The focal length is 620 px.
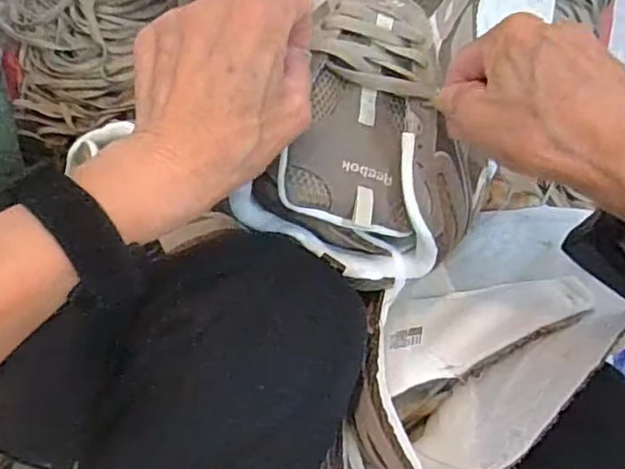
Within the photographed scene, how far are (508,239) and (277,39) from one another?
0.798 feet

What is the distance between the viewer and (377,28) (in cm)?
34.8

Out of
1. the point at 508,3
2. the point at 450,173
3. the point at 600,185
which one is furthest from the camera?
the point at 508,3

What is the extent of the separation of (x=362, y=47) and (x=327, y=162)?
68 millimetres

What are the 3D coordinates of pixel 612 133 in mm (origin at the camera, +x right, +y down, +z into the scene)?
(114, -38, 244)

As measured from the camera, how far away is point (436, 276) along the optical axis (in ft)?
1.502

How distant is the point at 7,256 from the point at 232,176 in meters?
0.095

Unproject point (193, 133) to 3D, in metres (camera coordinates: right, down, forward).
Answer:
(-0.050, -0.042, 0.256)

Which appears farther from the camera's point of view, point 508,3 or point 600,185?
point 508,3

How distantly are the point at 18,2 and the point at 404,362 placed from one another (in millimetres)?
544

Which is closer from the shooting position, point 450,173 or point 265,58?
point 265,58

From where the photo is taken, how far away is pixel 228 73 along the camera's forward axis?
0.261 meters

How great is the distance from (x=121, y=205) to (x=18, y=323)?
0.188 ft

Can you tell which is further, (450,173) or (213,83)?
(450,173)

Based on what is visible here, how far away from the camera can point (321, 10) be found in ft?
1.127

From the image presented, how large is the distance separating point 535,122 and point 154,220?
6.30 inches

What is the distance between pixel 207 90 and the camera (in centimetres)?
26.1

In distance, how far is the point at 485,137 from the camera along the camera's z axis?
27.6 centimetres

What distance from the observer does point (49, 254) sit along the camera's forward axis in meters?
0.222

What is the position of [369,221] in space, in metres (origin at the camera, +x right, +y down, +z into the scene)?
(0.030, -0.007, 0.337)

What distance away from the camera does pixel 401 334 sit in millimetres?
419

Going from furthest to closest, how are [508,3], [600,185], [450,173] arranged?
[508,3] > [450,173] > [600,185]

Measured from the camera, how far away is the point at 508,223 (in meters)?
0.438
